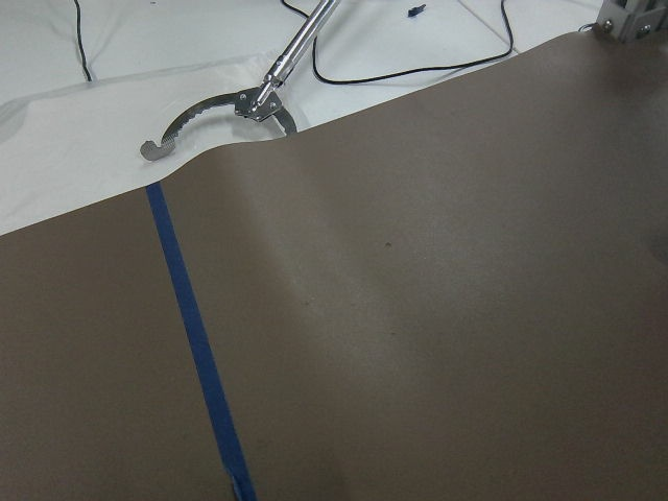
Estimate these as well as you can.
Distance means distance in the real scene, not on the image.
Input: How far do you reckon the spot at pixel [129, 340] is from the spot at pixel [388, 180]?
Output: 0.185m
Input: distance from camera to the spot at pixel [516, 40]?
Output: 0.573m
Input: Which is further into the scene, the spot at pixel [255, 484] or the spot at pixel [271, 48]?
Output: the spot at pixel [271, 48]
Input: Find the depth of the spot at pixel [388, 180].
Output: 0.321m
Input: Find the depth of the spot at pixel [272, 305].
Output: 0.274m
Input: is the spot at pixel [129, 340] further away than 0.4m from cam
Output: no
